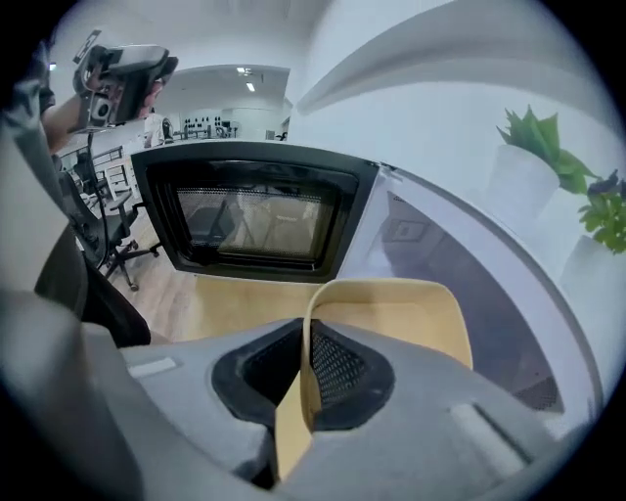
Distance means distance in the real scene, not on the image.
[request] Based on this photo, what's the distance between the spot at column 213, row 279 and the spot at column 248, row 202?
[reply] Roughly 0.210 m.
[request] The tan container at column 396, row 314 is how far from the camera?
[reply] Roughly 0.140 m.
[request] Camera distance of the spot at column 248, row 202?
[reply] Roughly 0.198 m.
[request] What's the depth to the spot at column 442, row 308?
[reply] Roughly 0.133 m.
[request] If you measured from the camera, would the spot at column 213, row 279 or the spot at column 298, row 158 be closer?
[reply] The spot at column 298, row 158.
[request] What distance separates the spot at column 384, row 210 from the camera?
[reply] Roughly 0.230 m.
